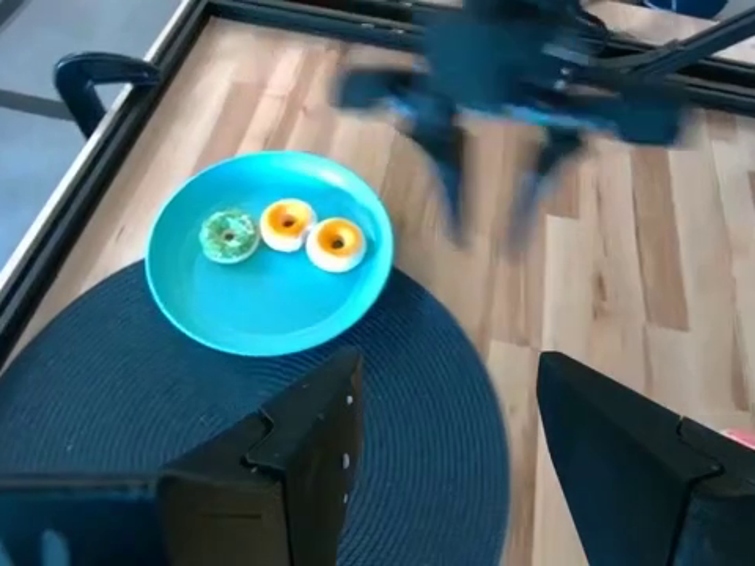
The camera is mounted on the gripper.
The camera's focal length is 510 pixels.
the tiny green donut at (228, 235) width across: 5 cm.
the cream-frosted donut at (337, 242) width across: 5 cm.
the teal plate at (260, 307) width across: 20 cm.
